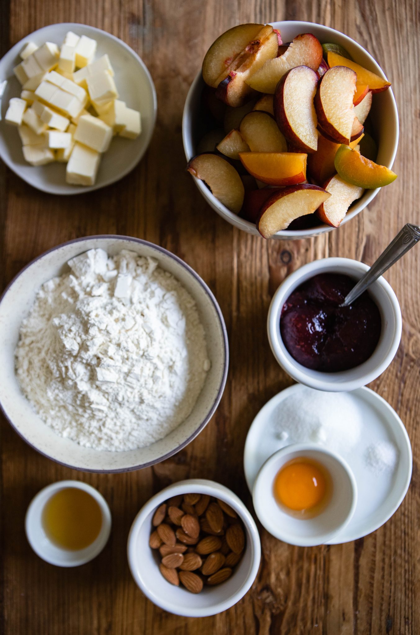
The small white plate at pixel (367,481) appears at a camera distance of 496 millimetres.
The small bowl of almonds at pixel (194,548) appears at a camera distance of 487 millimetres.
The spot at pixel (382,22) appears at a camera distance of 494 millimetres.
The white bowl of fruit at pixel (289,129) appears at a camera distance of 383 millimetres.
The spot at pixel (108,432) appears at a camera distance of 455 millimetres.
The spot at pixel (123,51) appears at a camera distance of 487 millimetres.
